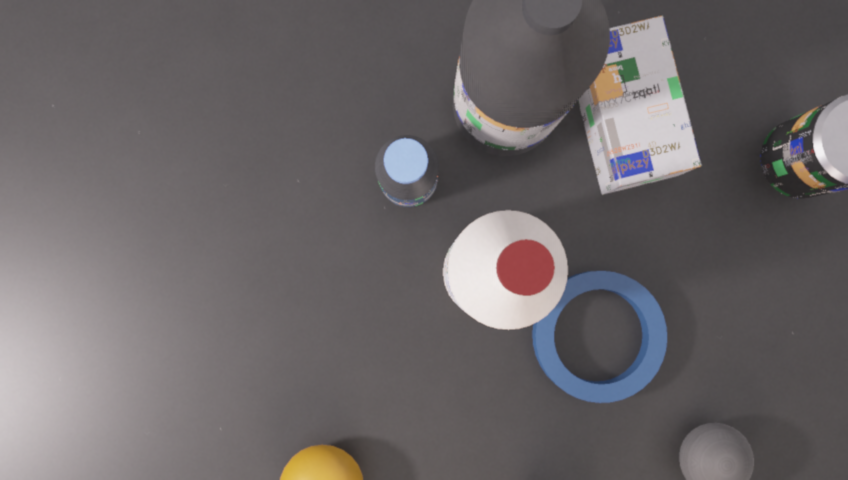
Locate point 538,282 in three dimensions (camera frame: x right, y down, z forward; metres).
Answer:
(0.060, 0.022, 0.533)

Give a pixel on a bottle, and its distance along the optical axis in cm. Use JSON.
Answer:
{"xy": [511, 268], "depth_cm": 53.3}

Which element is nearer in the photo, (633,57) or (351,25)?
(633,57)

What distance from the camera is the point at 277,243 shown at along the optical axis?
2.739 feet

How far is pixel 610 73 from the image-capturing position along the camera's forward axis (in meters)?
0.762

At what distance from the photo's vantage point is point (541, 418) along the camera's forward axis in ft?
2.721

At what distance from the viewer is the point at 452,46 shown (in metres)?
0.841

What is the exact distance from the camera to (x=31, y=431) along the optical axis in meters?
0.829

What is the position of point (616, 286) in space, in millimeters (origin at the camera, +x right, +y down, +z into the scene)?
(154, 37, 809)

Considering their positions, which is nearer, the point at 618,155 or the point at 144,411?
the point at 618,155

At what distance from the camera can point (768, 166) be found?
0.817 meters

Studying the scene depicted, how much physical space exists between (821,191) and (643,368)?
193 mm

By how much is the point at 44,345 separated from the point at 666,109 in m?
0.532

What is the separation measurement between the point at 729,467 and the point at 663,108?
0.910 ft

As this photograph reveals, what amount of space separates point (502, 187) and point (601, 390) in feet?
0.600

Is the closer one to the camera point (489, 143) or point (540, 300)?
point (540, 300)

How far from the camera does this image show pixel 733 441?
0.779 meters

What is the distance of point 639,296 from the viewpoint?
0.809m
